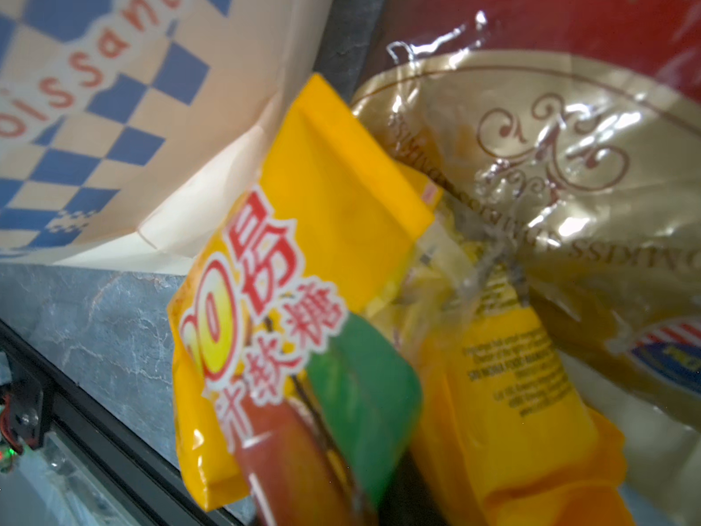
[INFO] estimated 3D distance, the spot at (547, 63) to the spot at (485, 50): 0.015 meters
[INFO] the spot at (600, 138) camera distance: 0.070 meters
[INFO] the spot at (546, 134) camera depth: 0.078 meters
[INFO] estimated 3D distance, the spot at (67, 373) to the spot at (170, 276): 0.188 meters
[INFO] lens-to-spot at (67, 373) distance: 0.293 meters
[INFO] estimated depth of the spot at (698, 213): 0.063 meters
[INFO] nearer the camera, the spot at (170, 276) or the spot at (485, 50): The spot at (485, 50)
